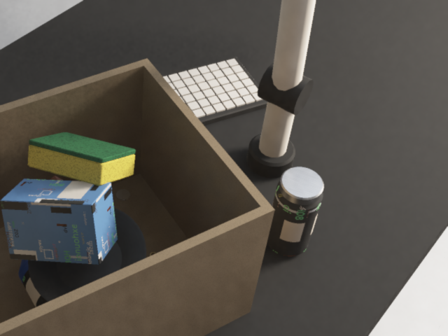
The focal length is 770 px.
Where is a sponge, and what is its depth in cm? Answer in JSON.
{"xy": [81, 158], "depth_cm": 91.3}
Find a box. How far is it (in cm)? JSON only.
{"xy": [59, 221], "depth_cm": 88.1}
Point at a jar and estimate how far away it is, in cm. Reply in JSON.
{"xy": [295, 211], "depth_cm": 104.1}
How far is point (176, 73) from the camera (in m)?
1.348
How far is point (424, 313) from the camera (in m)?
2.188
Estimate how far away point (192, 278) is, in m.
0.894
